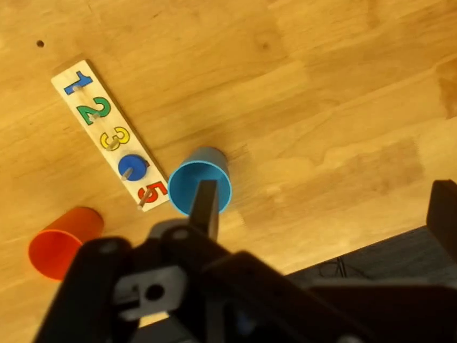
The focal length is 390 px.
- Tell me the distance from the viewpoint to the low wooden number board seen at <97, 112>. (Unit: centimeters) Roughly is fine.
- Roughly 52 centimeters.
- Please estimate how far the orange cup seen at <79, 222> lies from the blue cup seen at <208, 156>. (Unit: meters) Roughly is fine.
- Close to 0.20 meters.
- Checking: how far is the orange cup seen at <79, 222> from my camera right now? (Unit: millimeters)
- It's 532 millimeters away.
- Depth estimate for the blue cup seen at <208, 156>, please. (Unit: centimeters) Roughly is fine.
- I'd estimate 50 centimeters.
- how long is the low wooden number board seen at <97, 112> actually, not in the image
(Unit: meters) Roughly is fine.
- Looks like 0.22 meters.
